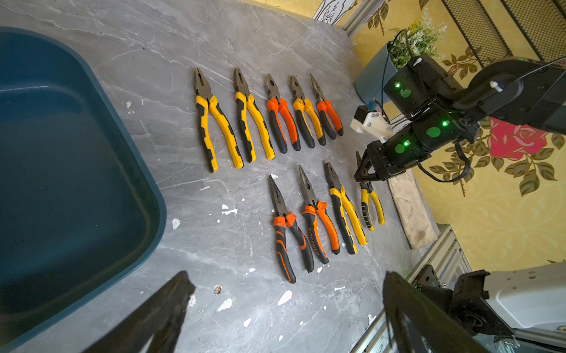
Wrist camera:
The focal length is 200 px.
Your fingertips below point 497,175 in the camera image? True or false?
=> true
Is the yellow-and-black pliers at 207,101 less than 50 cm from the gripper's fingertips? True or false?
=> true
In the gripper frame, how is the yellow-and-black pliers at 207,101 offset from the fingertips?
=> 12.5 cm left, 3.8 cm up, 27.3 cm forward
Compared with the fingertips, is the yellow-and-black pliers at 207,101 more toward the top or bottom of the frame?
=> top
